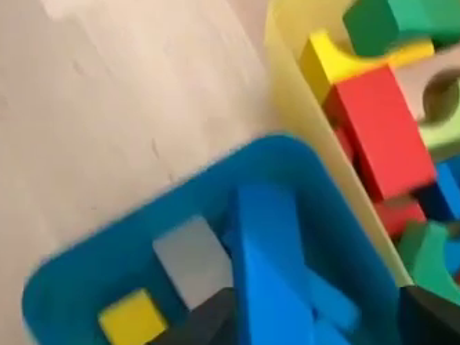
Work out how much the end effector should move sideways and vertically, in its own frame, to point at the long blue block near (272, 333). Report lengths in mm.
The alignment correction needed for the long blue block near (272, 333) in the gripper's own frame is 11 millimeters left and 44 millimeters down.

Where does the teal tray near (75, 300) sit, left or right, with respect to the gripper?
The teal tray near (75, 300) lies to the gripper's left.

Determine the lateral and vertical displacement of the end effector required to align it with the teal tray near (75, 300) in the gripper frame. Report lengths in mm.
To center the teal tray near (75, 300) on the tool axis, the gripper moves 96 millimeters left and 38 millimeters down.

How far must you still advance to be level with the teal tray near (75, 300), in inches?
For the fingertips to be even with the teal tray near (75, 300), the arm must advance 3.0 inches.

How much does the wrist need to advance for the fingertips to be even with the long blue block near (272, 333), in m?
To be level with the long blue block near (272, 333), the gripper must still advance 0.061 meters.

